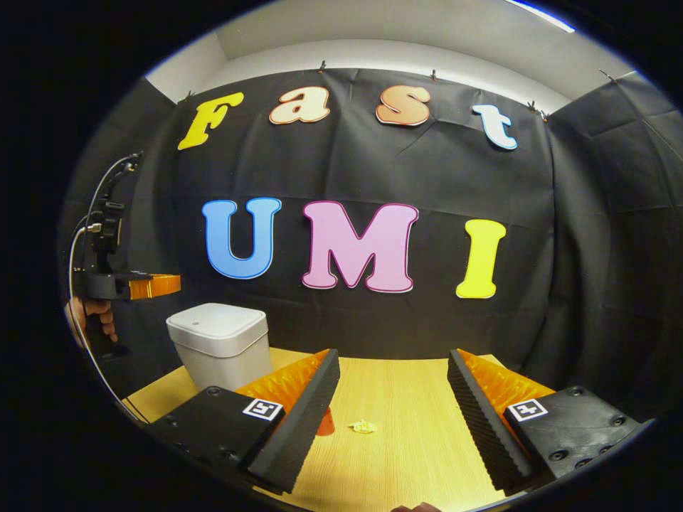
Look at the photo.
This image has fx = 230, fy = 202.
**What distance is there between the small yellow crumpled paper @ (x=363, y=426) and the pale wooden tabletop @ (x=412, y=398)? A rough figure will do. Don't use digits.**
One hundred ninety-seven millimetres.

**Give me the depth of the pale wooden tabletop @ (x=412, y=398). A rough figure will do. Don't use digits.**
Five hundred twenty-eight millimetres.

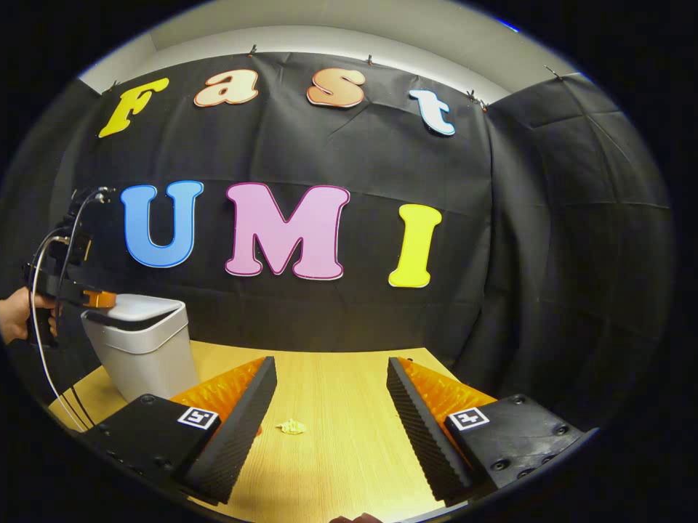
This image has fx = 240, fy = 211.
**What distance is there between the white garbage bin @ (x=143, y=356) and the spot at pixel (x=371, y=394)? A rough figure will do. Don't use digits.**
Five hundred eighty-one millimetres.

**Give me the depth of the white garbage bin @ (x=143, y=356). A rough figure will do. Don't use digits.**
Two hundred sixty-one millimetres.

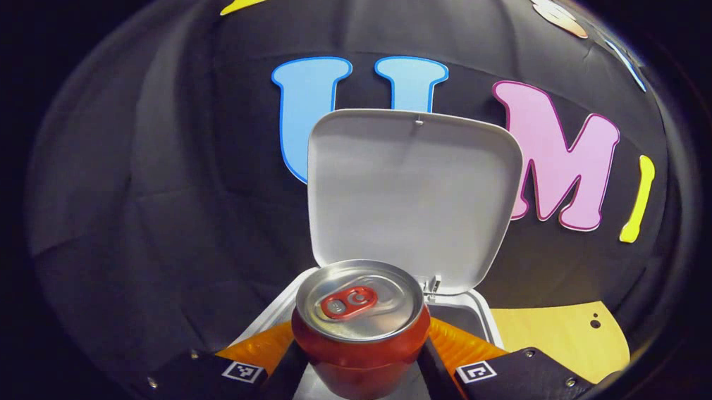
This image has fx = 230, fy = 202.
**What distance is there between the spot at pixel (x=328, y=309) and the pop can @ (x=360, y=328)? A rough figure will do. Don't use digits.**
Seventeen millimetres.

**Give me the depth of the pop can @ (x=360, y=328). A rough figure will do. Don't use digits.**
Seventy-nine millimetres.

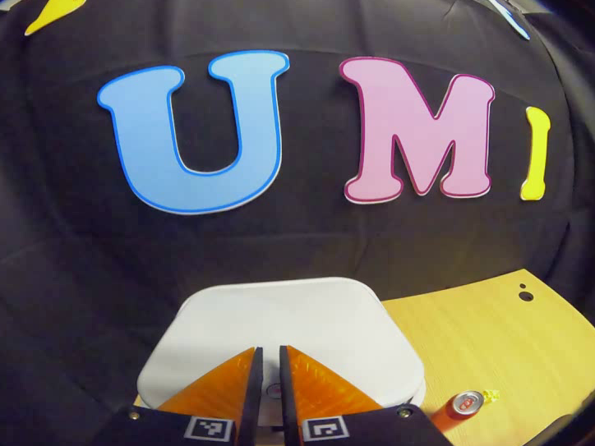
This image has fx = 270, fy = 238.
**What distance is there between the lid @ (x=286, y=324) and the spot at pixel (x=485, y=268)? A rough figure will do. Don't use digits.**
Seven hundred eighteen millimetres.

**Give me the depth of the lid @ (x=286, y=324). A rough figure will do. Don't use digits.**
Two hundred three millimetres.

